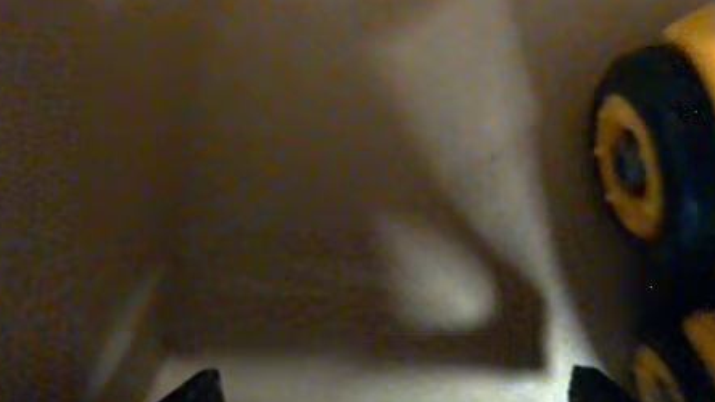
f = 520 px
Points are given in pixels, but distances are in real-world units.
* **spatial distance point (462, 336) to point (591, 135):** 0.048 m
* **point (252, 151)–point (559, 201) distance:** 0.062 m
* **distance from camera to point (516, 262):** 0.104 m
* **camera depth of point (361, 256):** 0.108 m
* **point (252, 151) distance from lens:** 0.107 m
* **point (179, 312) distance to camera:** 0.114 m
